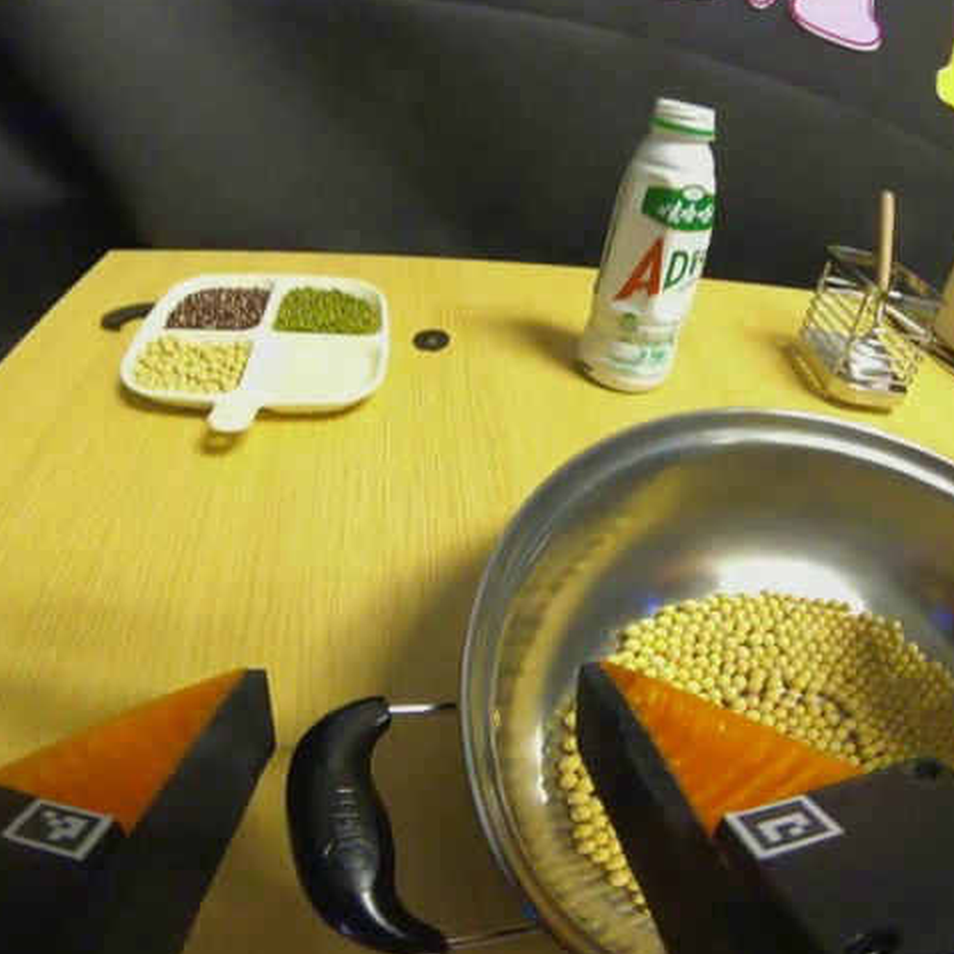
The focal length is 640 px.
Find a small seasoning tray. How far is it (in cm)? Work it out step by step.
Pixel: (313, 371)
Opposite edges: (125, 354), (387, 354)
Size in pixels = 387 - 125 = 262 px
Physical size ~ 16.3 cm
Depth = focal length * physical size / size in pixels = 640 * 16.3 / 262 = 39.8 cm
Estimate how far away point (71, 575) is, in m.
0.23
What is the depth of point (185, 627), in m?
0.22
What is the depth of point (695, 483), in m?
0.24
